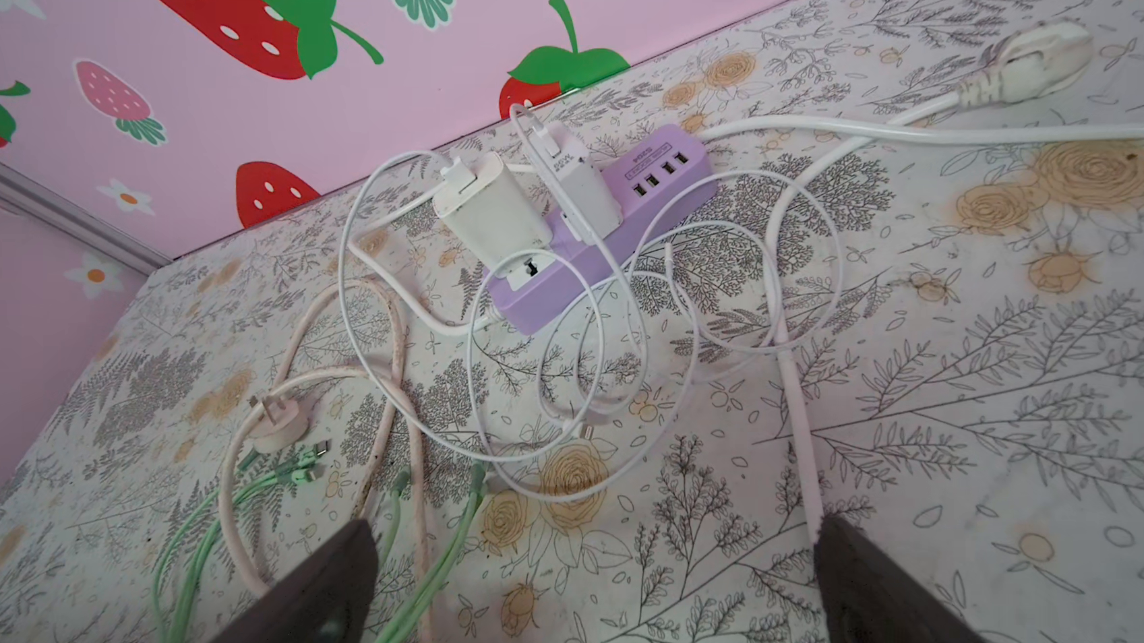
[request] Let's figure out how wide the white plug at (1042, 58) is. Use a full sentence.
[reply] The width across the white plug at (1042, 58) works out to 0.034 metres.
[request] please estimate depth for the purple power strip
Use a full sentence.
[reply] From the look of it, the purple power strip is 0.289 metres from the camera.
